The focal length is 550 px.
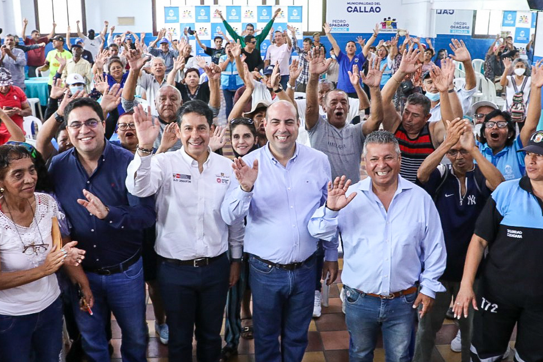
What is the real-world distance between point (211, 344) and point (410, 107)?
1941 millimetres

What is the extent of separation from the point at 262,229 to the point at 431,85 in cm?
355

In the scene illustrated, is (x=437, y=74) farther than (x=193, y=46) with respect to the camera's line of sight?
No

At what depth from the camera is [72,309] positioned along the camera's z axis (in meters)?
3.11

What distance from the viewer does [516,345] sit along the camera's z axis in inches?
114

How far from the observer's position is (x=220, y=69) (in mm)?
5467

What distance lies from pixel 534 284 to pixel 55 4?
47.5ft

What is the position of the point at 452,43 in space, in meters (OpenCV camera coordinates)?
(1.50, -1.14, 4.52)

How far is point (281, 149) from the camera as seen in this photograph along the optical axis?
2.86m

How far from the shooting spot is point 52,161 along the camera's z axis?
289 centimetres

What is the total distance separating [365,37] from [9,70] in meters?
10.0

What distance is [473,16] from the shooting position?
9915 mm

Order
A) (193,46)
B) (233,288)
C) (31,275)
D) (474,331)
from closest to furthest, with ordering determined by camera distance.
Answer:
(31,275) < (474,331) < (233,288) < (193,46)

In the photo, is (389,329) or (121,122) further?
(121,122)

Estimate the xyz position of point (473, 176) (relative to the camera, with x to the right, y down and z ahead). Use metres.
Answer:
(1.16, -0.03, 3.17)

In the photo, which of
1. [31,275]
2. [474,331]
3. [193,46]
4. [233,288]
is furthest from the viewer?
[193,46]

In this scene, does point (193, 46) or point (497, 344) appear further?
point (193, 46)

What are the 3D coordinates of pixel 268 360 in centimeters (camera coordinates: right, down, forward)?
(-1, 97, 305)

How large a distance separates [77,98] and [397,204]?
1.77 meters

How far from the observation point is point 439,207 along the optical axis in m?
3.16

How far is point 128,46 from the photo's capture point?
738 cm

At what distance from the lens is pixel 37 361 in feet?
8.96

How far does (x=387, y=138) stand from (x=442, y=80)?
1464 millimetres
